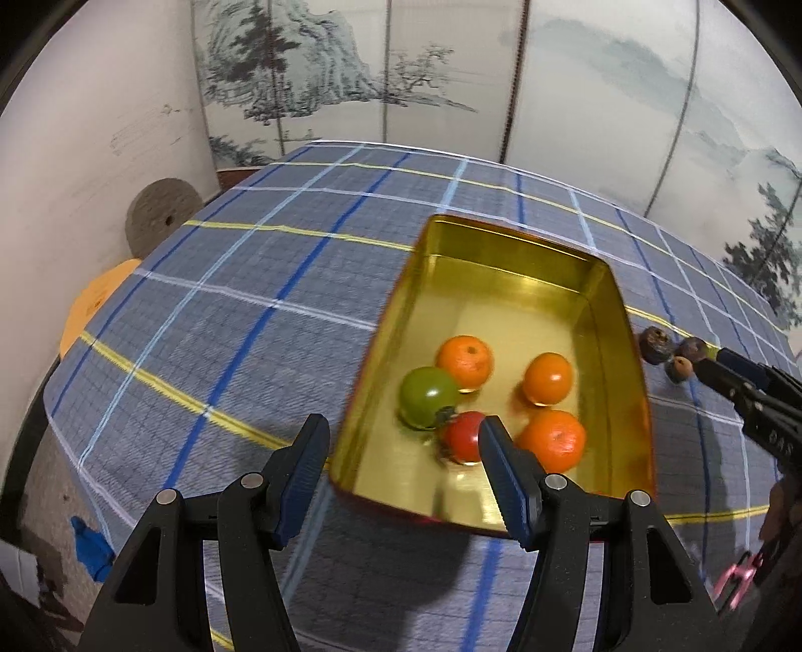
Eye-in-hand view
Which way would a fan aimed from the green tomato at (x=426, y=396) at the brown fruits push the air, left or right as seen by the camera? right
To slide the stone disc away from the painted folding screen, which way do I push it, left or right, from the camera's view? left
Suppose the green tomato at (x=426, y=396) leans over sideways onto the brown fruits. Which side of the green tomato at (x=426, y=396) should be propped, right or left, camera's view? right
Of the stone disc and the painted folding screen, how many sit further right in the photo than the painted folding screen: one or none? none
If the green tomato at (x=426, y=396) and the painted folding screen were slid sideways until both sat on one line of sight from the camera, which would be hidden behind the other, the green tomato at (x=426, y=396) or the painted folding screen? the painted folding screen
